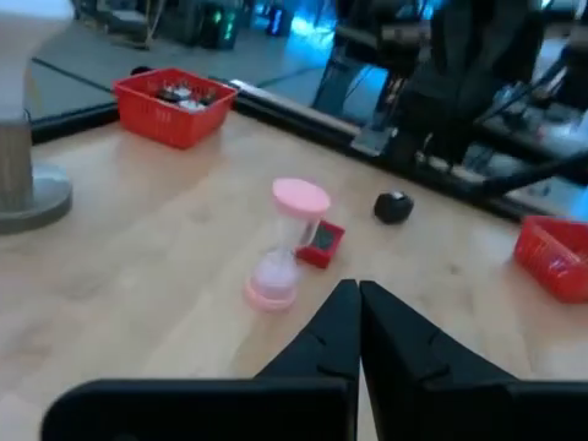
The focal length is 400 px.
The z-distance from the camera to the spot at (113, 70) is 334cm.
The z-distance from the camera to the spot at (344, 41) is 105cm.
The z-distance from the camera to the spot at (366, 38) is 100cm.
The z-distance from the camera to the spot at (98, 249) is 33cm.
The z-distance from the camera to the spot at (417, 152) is 64cm.
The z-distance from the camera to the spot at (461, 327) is 36cm.
